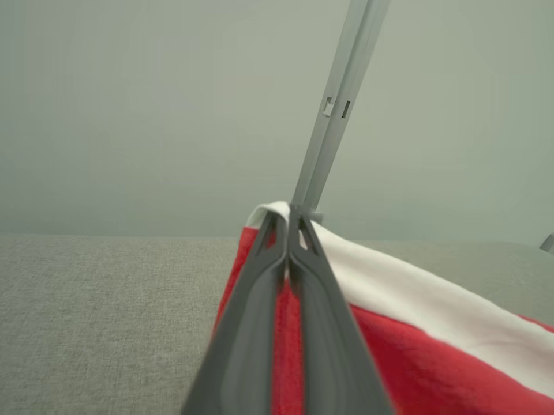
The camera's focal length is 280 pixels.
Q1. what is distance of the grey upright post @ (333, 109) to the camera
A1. Approximately 55.7 cm.

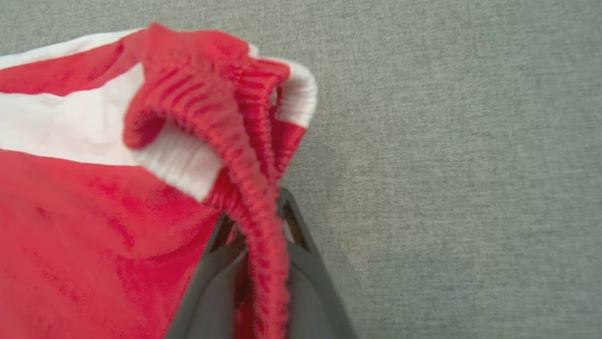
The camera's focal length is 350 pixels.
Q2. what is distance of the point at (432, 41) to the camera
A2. Approximately 16.9 cm.

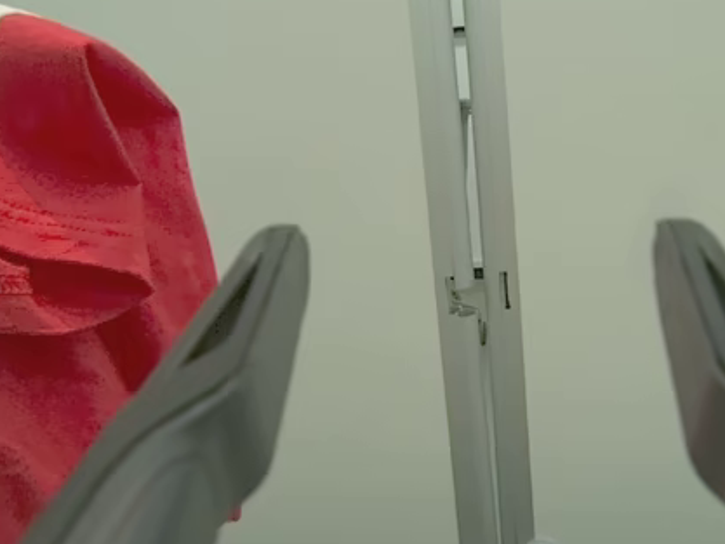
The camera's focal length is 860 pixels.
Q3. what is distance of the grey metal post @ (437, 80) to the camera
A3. Approximately 74.7 cm.

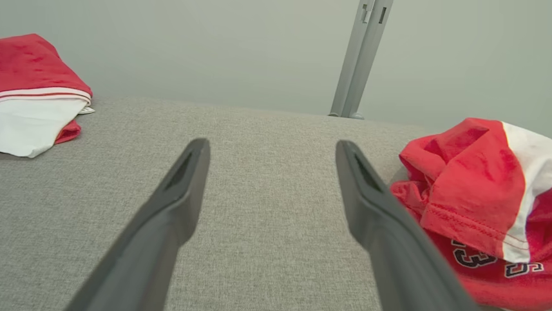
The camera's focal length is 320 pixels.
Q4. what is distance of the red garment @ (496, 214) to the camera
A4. Approximately 21.6 cm.

